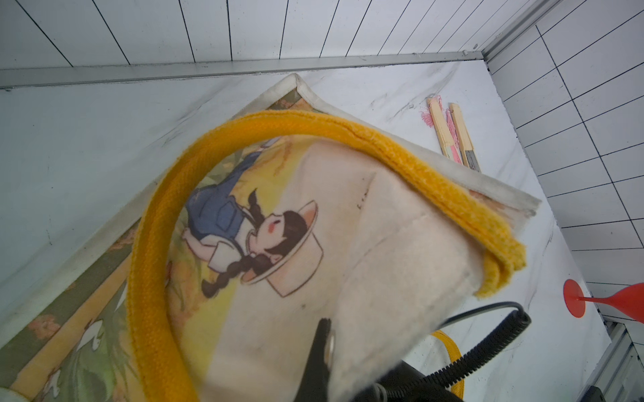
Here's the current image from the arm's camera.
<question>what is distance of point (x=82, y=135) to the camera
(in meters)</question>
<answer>About 0.254 m.</answer>
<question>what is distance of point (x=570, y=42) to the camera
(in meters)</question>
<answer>About 0.492 m.</answer>
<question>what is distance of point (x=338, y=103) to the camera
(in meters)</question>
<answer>About 0.386 m.</answer>
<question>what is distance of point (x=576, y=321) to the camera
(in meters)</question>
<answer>About 0.485 m.</answer>
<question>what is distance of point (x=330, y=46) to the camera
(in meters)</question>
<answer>About 0.398 m.</answer>
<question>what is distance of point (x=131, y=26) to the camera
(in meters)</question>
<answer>About 0.262 m.</answer>
